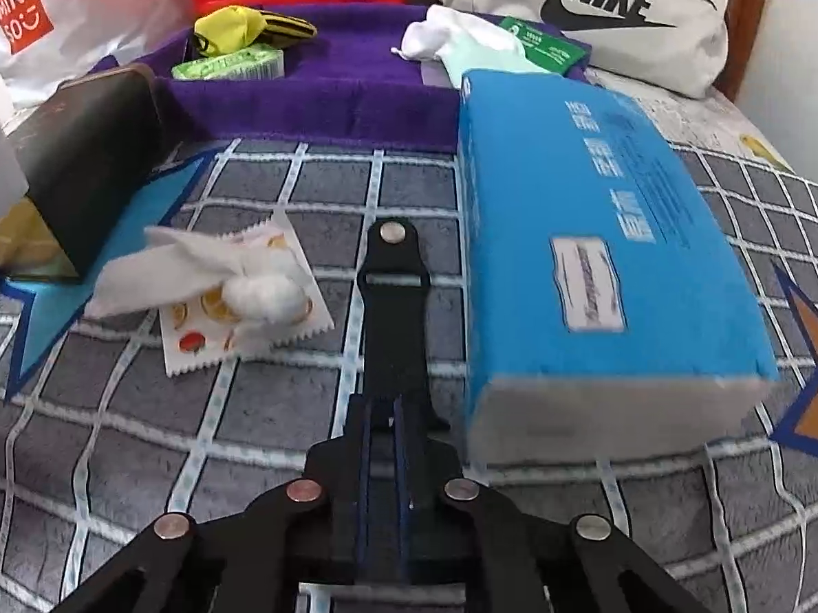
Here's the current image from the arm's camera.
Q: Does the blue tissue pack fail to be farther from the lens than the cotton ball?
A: yes
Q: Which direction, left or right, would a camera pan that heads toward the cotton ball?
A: left
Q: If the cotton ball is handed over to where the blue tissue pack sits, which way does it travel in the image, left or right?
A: right
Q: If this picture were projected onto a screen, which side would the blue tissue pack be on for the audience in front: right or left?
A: right
